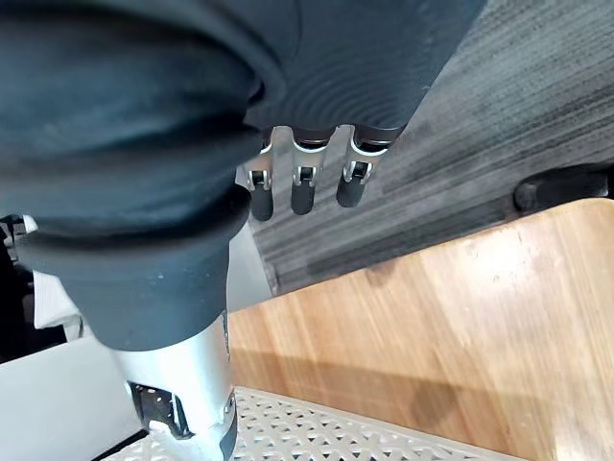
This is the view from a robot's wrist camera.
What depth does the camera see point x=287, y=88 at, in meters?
about 0.066m
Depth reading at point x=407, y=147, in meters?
about 0.571m
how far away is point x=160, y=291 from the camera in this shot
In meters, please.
about 0.057m
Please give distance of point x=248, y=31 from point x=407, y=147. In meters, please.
about 0.591m
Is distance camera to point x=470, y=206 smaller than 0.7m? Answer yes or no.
yes
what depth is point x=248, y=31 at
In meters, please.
about 0.044m
